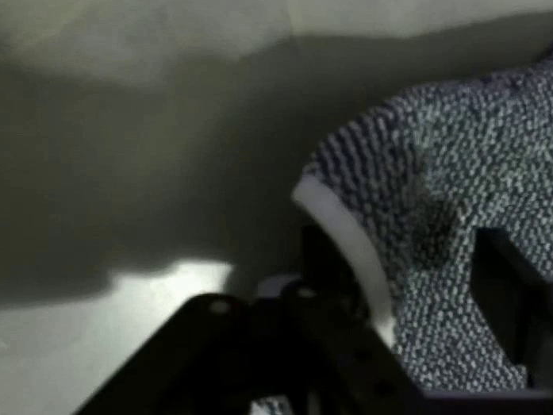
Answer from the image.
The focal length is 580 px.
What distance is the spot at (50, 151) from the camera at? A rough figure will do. About 143 millimeters
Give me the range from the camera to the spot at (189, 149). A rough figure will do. About 160 millimeters
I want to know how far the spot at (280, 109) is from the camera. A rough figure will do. About 172 millimeters
